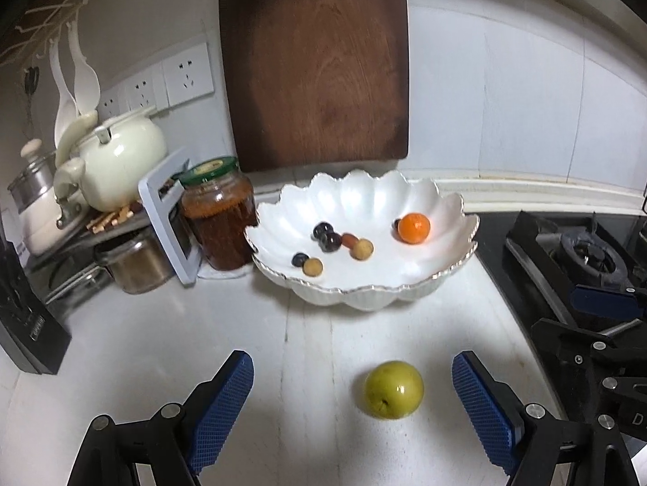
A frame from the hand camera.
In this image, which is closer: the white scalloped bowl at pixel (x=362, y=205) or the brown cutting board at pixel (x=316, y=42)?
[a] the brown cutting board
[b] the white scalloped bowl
a
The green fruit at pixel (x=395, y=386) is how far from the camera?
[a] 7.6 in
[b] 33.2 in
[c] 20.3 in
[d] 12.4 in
a
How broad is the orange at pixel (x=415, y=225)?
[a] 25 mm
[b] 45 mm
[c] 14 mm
b
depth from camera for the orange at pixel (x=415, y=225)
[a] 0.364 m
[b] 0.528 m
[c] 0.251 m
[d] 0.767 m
a
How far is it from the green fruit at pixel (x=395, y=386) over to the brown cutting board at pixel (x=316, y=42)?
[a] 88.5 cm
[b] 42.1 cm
b
